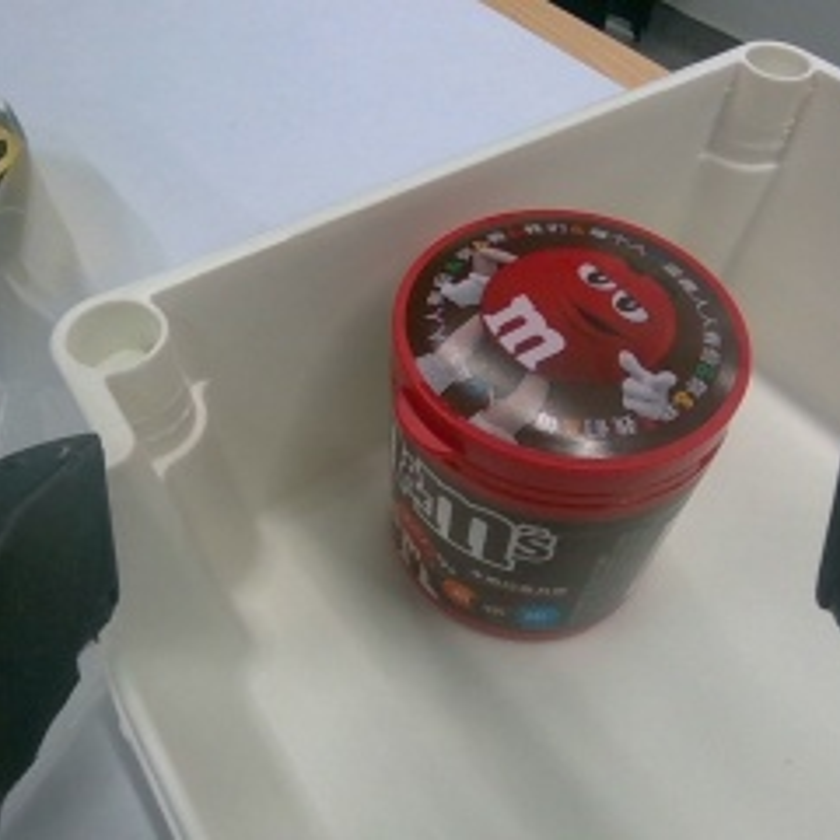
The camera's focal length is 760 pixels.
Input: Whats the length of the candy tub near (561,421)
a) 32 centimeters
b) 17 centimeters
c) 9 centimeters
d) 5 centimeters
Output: c) 9 centimeters
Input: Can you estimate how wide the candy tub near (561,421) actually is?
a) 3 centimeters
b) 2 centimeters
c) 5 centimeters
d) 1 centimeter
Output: c) 5 centimeters
